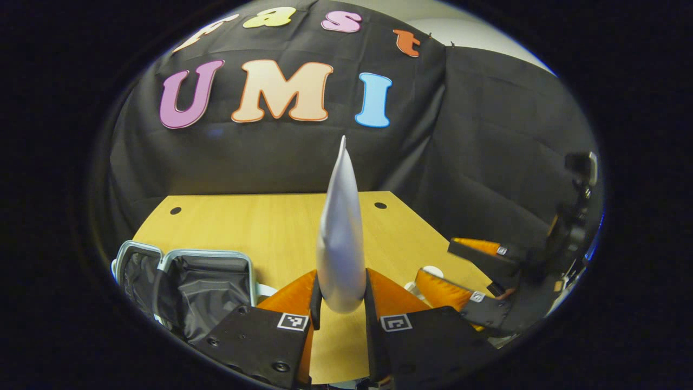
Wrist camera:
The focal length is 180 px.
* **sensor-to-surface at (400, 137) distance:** 72.6 cm.
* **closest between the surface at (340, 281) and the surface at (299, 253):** The surface at (340, 281).
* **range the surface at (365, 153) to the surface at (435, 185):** 42.7 cm.
